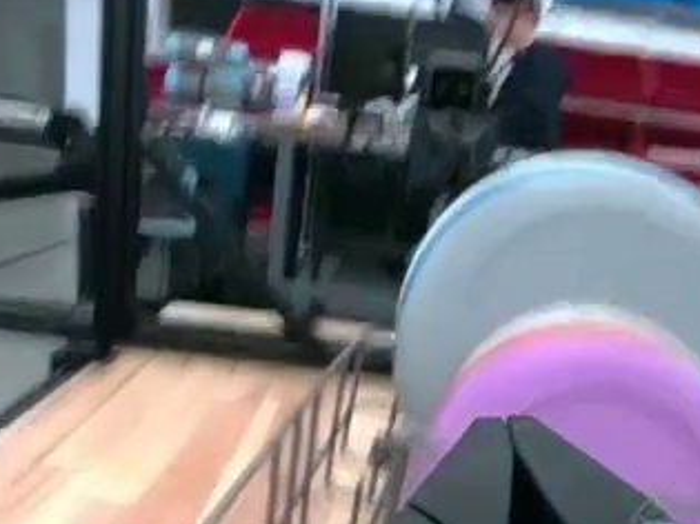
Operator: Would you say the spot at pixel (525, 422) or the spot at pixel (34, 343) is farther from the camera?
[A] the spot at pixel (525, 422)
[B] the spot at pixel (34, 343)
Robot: B
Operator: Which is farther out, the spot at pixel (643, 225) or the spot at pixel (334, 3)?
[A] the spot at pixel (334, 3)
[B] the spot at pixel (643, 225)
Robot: A
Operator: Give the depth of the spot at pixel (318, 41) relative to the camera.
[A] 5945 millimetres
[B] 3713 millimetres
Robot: B
